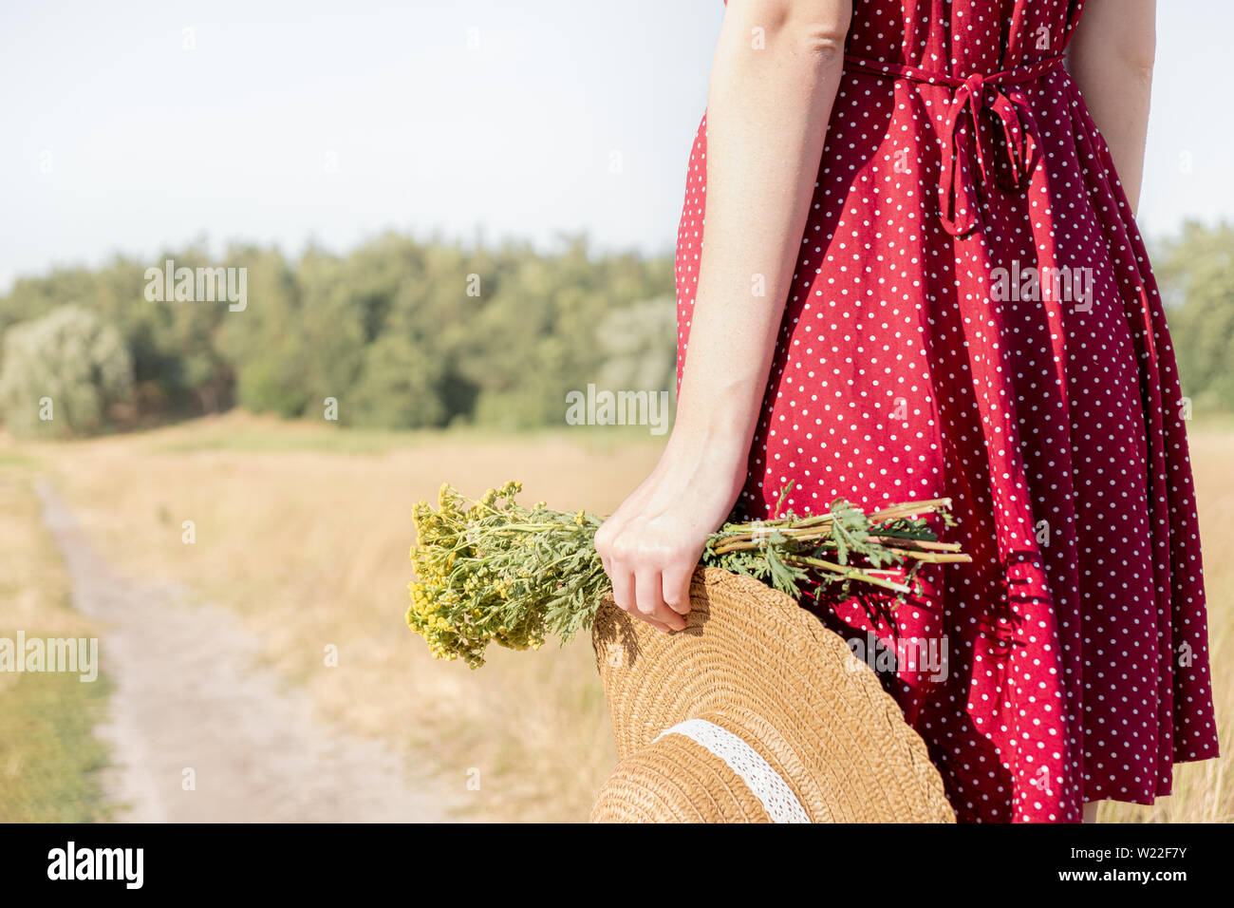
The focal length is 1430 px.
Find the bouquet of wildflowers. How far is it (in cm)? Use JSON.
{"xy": [570, 580], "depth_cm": 106.0}
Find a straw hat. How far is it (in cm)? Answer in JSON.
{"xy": [754, 720], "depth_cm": 95.9}
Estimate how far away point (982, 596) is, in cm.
96.0
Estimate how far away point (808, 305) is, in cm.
96.4
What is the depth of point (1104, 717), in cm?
99.8
